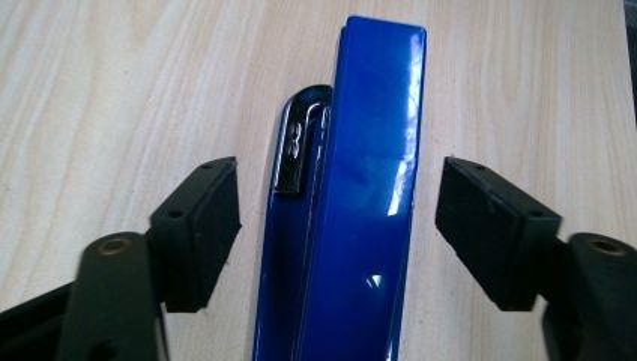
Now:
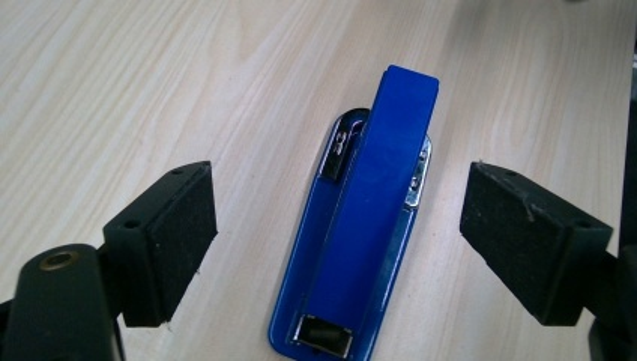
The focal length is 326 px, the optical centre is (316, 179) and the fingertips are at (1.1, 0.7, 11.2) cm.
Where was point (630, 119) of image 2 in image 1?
[629, 49]
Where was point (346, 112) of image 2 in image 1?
[295, 93]
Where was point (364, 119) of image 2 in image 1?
[322, 101]
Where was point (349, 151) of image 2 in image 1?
[309, 150]
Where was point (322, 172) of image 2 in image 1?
[278, 183]
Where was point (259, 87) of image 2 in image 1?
[170, 78]
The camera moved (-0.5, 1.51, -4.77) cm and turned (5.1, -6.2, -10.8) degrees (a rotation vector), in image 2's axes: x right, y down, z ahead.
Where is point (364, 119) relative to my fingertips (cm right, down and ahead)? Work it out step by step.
In image 1: (322, 101)
Lens distortion: small
Corrected for the turn = (322, 101) rotated by (-5.1, 6.2, 10.8) degrees = (369, 136)
Parallax in y = 136 - 119 = 17 px
Pixels from centre = 136 - 179 = -43 px
Depth = (focal length · move down - pixels from centre · move ahead) / parallax = (326 · 1.51 - (-43) · (-4.77)) / 17 = (492.26 - 205.11) / 17 = 287.15 / 17 = 16.9 cm
Right of the camera = (x - centre x) · depth / focal length = (364 - 316) · 16.9 / 326 = 2.5 cm
Down from the camera = (y - centre y) · depth / focal length = (119 - 179) · 16.9 / 326 = -3.1 cm
From the fingertips = (right, down, depth) - fingertips = (2.5, -3.1, 16.9) - (1.1, 0.7, 11.2) = (1.4, -3.8, 5.7) cm
Would closing now pinch that exact spot? no
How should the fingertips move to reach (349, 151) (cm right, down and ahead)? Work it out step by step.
In image 1: (309, 150)
Lens distortion: small
Corrected for the turn = (309, 150) rotated by (-5.1, 6.2, 10.8) degrees = (347, 181)
Parallax in y = 181 - 151 = 30 px
Pixels from centre = 181 - 179 = 2 px
Depth = (focal length · move down - pixels from centre · move ahead) / parallax = (326 · 1.51 - 2 · (-4.77)) / 30 = (492.26 - (-9.54)) / 30 = 501.8 / 30 = 16.7 cm
Right of the camera = (x - centre x) · depth / focal length = (349 - 316) · 16.7 / 326 = 1.7 cm
Down from the camera = (y - centre y) · depth / focal length = (151 - 179) · 16.7 / 326 = -1.4 cm
From the fingertips = (right, down, depth) - fingertips = (1.7, -1.4, 16.7) - (1.1, 0.7, 11.2) = (0.6, -2.1, 5.5) cm
Would closing now pinch that exact spot? no
